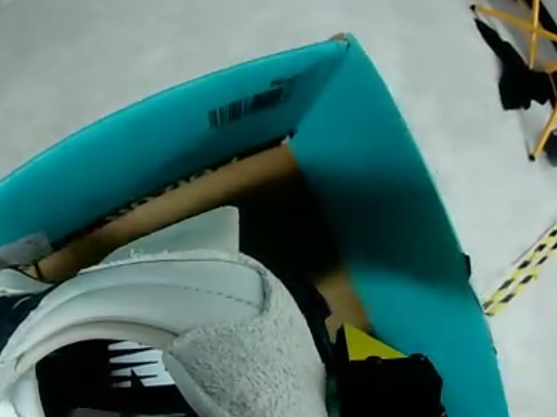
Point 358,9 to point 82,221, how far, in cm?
143.9 cm

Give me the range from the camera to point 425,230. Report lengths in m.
0.129 m

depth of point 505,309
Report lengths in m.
1.146 m

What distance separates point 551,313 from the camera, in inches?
46.9 in

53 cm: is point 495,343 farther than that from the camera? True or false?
True

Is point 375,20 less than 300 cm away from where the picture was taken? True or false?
True

